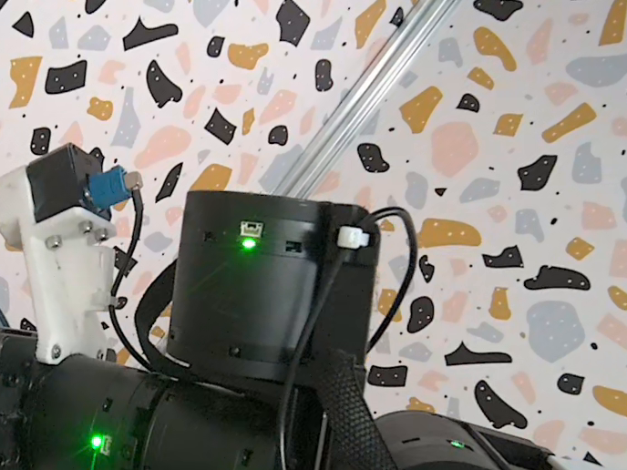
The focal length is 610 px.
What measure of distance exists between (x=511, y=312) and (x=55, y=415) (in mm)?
641

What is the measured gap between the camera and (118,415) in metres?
0.221

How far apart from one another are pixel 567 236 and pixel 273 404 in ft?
2.097

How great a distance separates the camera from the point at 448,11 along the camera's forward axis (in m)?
0.901

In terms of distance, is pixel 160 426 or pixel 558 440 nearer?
pixel 160 426

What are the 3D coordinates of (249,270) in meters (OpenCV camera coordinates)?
(-0.022, 0.012, 0.209)

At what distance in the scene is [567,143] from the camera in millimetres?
827

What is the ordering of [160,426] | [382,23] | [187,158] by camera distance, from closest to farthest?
[160,426]
[187,158]
[382,23]

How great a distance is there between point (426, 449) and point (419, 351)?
58.8 cm

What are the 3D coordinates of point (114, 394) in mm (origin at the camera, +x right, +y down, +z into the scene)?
(-77, 58, 227)

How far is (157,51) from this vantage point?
2.026 ft

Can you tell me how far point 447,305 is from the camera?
2.650 feet

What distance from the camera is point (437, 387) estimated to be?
2.564 feet

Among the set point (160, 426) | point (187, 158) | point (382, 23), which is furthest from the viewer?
point (382, 23)

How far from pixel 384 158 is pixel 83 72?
0.431 metres

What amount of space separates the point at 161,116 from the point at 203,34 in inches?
3.33

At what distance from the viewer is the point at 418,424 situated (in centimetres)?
25.1

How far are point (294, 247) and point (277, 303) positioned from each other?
18 mm

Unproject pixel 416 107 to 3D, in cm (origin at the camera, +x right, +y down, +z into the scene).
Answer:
(11.0, -14.2, 88.5)

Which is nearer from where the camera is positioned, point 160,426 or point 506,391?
point 160,426

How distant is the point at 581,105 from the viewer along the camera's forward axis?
0.834 meters

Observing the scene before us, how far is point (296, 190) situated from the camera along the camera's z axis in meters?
0.873
